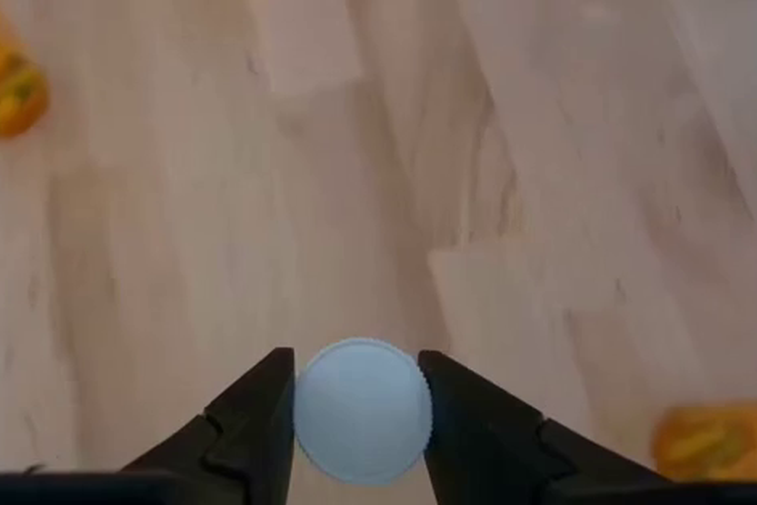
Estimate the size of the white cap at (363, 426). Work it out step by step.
Actual size ≈ 2.5 cm
Edge pixels: (363, 340), (363, 483)
Size in pixels = 483 - 340 = 143 px
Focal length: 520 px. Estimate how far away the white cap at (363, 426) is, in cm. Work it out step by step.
Depth = focal length · actual size / size in pixels = 520 · 2.5 / 143 = 9.1 cm
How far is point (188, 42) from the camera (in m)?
0.22
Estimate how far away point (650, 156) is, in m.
0.22
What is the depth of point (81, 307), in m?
0.19
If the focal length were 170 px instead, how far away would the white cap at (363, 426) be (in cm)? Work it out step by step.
Depth = focal length · actual size / size in pixels = 170 · 2.5 / 143 = 3.0 cm
